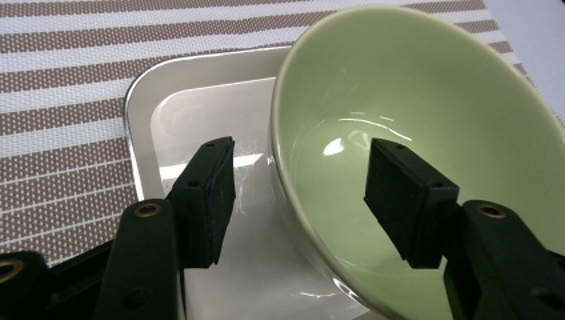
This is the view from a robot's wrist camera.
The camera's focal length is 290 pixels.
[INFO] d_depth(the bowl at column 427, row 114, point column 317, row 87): 2 centimetres
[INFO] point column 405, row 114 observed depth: 15 centimetres
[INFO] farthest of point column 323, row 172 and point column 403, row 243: point column 323, row 172
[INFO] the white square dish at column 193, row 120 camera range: 15 centimetres
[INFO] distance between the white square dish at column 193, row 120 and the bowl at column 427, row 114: 12 centimetres
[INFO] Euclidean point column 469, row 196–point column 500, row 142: 3 centimetres
